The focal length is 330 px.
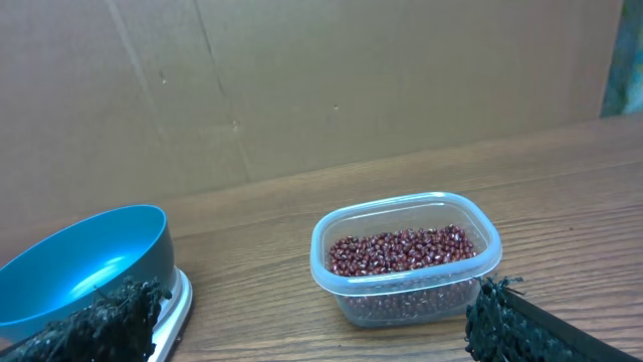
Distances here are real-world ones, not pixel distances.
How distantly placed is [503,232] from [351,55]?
0.36 metres

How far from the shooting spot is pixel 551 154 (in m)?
0.50

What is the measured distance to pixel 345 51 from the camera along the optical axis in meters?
0.55

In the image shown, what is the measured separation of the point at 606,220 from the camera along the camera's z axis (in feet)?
1.15

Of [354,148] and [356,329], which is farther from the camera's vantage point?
[354,148]

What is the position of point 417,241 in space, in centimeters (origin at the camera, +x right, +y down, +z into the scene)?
(9.5, 6.0, 31.5)

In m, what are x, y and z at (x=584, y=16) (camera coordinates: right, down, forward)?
(0.427, -0.262, 0.520)

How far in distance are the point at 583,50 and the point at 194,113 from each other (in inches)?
26.73

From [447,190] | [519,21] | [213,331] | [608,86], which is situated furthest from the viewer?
[608,86]

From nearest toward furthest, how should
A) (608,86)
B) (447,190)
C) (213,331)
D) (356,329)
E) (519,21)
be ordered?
1. (356,329)
2. (213,331)
3. (447,190)
4. (519,21)
5. (608,86)

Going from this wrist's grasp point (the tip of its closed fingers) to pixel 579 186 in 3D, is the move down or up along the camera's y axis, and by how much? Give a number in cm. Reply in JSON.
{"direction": "up", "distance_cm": 2.6}

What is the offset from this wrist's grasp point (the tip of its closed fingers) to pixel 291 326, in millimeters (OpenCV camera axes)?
(-26, 107, 220)

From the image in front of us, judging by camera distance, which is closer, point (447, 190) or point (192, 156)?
point (447, 190)

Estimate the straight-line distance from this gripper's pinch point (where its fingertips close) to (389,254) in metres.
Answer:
0.22

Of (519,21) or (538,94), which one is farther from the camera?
(538,94)

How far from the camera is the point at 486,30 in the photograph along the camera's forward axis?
0.53 metres

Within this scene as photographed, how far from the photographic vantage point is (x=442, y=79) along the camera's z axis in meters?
0.57

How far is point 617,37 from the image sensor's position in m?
0.53

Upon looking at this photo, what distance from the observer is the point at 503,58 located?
1.802 feet

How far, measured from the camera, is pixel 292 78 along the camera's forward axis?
1.859 ft

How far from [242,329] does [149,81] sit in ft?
1.51

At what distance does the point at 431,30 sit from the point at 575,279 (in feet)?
1.36

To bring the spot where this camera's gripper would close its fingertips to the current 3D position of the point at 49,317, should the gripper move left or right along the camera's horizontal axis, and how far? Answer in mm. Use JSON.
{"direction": "left", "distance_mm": 205}

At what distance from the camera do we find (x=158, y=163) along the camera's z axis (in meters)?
0.64

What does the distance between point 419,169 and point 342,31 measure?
261 millimetres

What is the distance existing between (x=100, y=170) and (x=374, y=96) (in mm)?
549

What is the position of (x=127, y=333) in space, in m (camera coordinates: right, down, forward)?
(-0.047, 0.038, 0.079)
